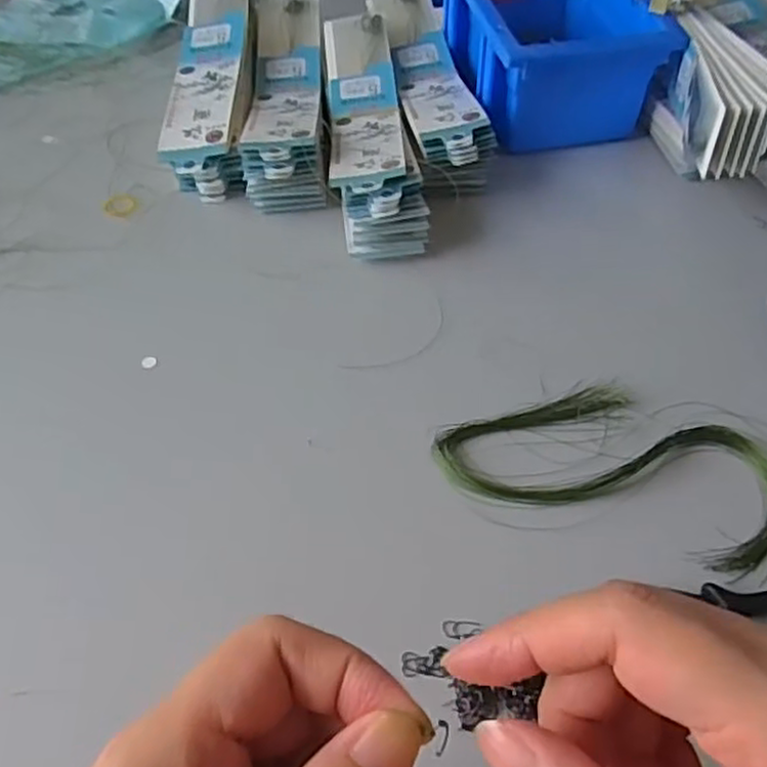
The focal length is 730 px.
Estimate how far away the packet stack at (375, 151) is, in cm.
48.7
